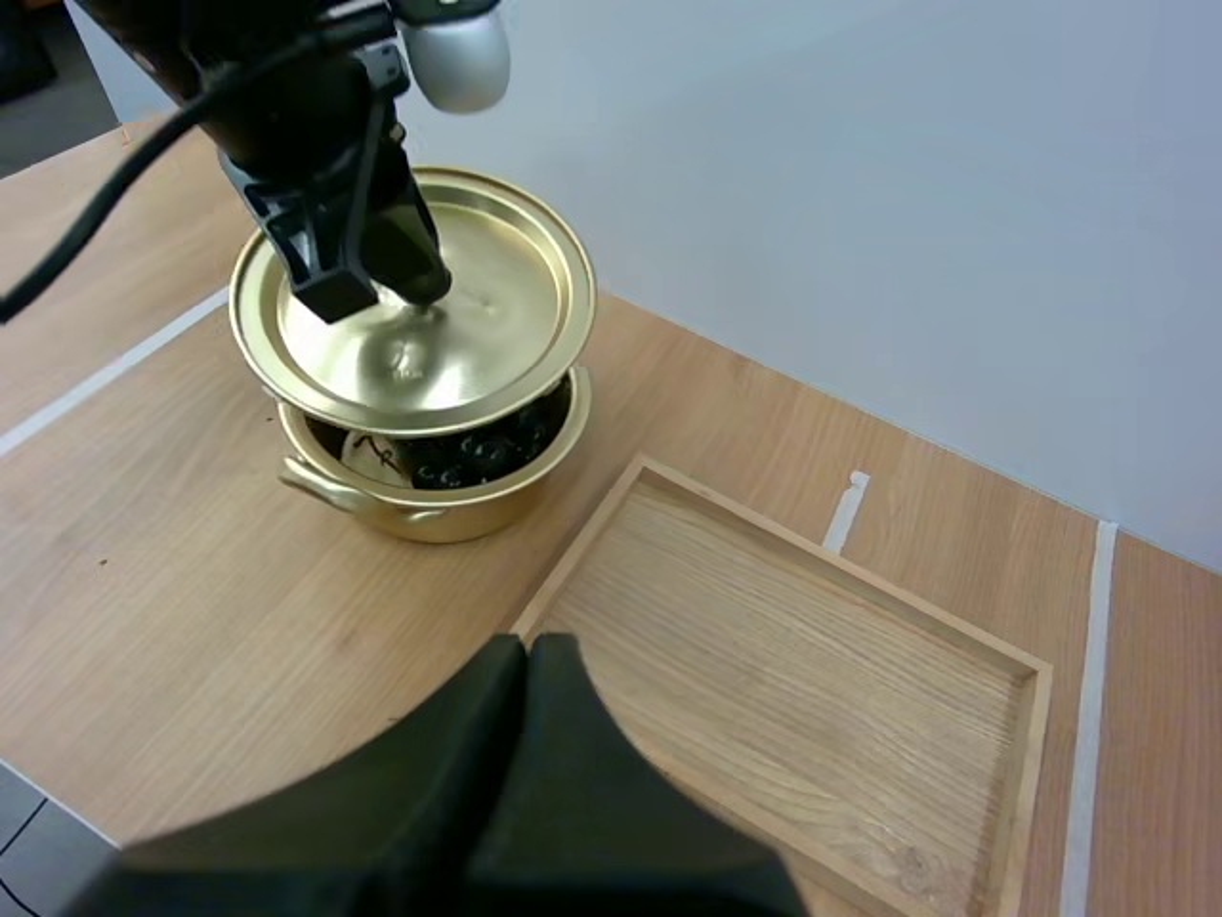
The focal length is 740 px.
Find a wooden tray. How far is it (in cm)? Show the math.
Location: (860, 726)
Endpoints: (546, 579), (1030, 829)
Span in the image = √((1030 − 546)² + (829 − 579)²) = 545 px
Real span ≈ 25.9 cm
Depth = focal length × real span / span in the image = 740 × 25.9 / 545 = 35.2 cm
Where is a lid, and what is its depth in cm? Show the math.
Location: (405, 371)
Endpoints: (257, 374), (579, 243)
Span in the image = √((579 − 257)² + (374 − 243)²) = 348 px
Real span ≈ 16.8 cm
Depth = focal length × real span / span in the image = 740 × 16.8 / 348 = 35.7 cm
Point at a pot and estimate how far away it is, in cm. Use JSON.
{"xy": [440, 516], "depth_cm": 37.3}
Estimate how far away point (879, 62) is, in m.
0.374
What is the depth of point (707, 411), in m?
0.510
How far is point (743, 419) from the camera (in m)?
0.511
